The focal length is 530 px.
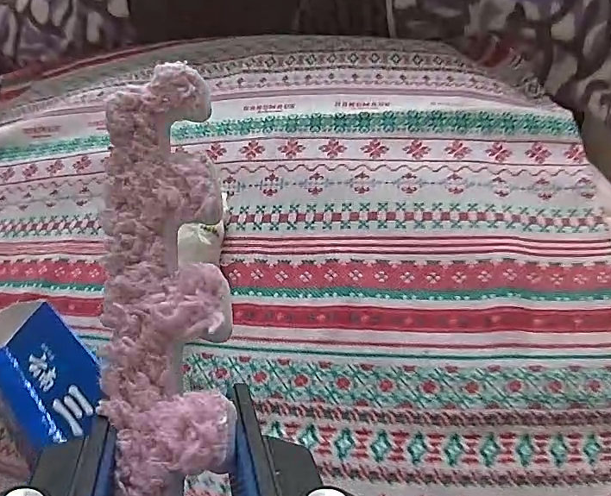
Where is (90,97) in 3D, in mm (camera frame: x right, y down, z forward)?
(-192, -141, 448)

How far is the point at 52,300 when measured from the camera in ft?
1.087

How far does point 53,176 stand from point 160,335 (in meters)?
0.345

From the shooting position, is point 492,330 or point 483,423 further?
point 492,330

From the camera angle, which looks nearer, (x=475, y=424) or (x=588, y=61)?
(x=475, y=424)

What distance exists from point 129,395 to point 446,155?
0.291 metres

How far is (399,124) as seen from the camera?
36.5 cm

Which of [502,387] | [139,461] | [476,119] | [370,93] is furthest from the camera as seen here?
[370,93]

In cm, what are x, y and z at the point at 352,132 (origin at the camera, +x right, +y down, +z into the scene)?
(3.5, -8.0, 36.7)

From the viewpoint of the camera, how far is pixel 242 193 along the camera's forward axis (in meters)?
0.353

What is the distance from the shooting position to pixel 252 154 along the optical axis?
368 millimetres

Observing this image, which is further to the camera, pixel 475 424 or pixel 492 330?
pixel 492 330

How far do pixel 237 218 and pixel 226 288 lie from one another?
22.7 centimetres

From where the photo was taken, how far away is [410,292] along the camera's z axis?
0.954 feet

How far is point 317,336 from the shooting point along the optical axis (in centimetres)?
28.4

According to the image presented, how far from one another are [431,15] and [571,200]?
240 mm

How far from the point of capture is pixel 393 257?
1.005 ft

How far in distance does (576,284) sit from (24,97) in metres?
0.569

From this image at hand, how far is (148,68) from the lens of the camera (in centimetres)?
47.2

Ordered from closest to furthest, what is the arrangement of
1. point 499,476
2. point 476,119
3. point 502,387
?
point 499,476
point 502,387
point 476,119

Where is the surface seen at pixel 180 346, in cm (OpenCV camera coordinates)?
(-2.7, 2.1, 11.1)

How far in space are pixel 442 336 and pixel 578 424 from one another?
0.288 feet

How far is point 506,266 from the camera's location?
0.286 m
